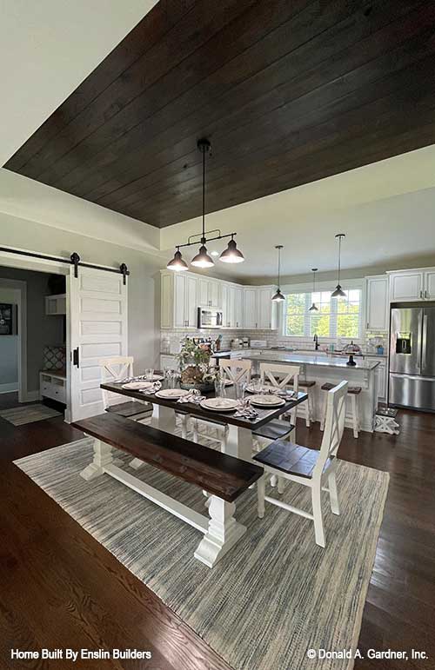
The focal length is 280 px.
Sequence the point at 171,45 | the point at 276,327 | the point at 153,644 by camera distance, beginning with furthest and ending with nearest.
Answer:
the point at 276,327 → the point at 171,45 → the point at 153,644

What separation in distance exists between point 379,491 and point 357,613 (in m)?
1.31

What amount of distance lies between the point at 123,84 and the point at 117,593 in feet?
10.2

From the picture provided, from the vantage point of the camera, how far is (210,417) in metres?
2.14

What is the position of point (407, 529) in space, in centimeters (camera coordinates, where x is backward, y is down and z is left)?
(-207, 142, -139)

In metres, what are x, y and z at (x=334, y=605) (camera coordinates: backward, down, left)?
(-1.50, 1.42, -0.62)

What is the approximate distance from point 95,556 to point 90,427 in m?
1.09

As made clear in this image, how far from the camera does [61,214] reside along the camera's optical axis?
3.79m

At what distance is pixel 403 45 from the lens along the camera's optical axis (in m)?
1.59

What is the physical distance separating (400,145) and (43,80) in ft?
9.12

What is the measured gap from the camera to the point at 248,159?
277cm

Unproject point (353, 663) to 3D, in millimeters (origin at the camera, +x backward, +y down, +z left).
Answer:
(-1240, 1434, -594)

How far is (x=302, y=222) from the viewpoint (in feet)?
12.3

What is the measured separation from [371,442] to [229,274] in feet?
16.9

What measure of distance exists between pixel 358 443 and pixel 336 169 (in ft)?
10.5

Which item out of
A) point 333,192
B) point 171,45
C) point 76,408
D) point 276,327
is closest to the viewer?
point 171,45

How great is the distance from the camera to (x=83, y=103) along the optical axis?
207 cm

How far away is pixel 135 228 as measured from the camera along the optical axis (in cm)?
463

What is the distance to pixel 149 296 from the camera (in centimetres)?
525

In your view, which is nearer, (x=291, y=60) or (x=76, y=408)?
(x=291, y=60)

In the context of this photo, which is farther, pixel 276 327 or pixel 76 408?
pixel 276 327

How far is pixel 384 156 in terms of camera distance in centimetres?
269

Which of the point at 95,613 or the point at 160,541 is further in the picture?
the point at 160,541
